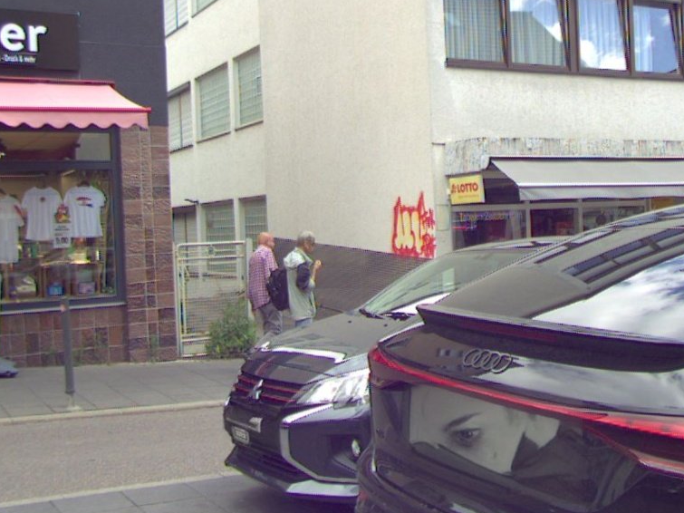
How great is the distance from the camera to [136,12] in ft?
39.0

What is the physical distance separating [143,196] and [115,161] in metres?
0.56

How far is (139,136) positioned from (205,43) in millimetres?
13061

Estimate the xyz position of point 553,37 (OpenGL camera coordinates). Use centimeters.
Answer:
(387, 384, -1602)

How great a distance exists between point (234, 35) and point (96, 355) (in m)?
12.4

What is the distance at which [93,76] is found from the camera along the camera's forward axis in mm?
11369

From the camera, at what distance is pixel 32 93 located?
34.1 ft

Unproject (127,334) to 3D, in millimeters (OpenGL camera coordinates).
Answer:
(-2806, -975, -11838)

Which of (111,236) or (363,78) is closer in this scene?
(111,236)

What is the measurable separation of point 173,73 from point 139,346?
53.5 ft

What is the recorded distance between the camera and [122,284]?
38.9 feet

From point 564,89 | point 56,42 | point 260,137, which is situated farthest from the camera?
point 260,137

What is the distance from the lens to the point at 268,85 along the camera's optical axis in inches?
774

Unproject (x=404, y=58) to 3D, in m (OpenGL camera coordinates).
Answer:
(1.04, 3.14, -14.62)

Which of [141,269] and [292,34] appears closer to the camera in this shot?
[141,269]

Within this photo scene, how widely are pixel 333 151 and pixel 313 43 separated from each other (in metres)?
2.22

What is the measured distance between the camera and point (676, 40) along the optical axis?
1724cm

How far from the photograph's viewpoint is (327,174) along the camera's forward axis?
57.0 ft

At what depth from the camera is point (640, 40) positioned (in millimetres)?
16885

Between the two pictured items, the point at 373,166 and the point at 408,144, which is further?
the point at 373,166

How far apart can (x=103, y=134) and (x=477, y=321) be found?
10003 mm

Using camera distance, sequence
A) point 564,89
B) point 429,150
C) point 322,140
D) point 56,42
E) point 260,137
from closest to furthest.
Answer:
point 56,42 < point 429,150 < point 564,89 < point 322,140 < point 260,137

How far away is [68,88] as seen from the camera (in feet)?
35.7
